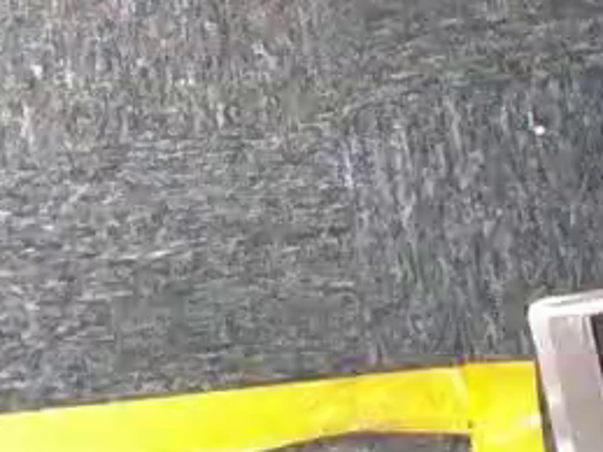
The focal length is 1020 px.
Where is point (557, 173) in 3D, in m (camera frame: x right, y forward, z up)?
(0.159, 0.657, 0.034)

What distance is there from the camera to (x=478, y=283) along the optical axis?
2.181 ft

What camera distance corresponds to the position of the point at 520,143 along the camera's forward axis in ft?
2.166

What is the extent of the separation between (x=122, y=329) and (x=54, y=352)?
0.054 meters

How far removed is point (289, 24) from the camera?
0.684 meters

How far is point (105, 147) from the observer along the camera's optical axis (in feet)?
2.315

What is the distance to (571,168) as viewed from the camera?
656mm

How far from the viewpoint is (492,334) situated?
66.4 centimetres

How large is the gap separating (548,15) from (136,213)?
0.303 m

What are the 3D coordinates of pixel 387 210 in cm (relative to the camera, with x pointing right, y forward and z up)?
(5.4, 67.4, 1.1)

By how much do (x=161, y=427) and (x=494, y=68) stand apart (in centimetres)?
32.6

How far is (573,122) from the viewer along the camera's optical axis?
65.5cm

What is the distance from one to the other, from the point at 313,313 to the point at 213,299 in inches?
2.71

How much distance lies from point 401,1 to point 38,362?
1.166 ft

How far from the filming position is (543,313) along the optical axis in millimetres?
659

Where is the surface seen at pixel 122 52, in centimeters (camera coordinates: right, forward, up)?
(-12.8, 70.4, 12.3)

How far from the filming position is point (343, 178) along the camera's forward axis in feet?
2.224

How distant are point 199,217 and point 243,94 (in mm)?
90
